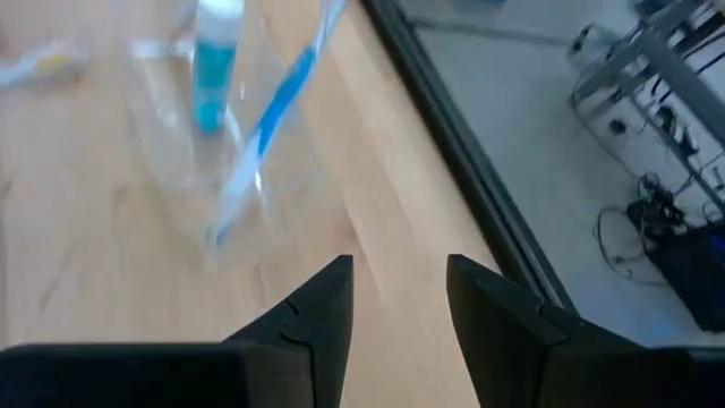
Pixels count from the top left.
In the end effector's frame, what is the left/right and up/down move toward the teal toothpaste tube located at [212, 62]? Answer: 3.7 inches to the left, 2.3 inches up.
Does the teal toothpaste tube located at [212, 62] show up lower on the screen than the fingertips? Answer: No.
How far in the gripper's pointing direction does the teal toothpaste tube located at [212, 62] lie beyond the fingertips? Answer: 4.7 inches.
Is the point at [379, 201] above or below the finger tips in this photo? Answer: Above.
